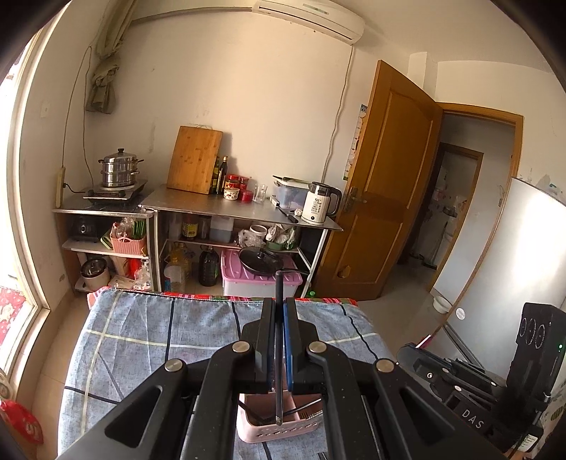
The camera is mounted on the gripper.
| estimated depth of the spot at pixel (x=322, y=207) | 125.9 centimeters. |
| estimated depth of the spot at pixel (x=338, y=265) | 165.6 centimeters. |
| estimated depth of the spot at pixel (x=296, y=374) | 7.1 centimeters. |
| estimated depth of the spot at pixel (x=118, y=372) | 28.0 centimeters. |
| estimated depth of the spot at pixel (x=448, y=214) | 299.8 centimeters. |
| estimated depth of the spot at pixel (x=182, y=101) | 112.6 centimeters. |
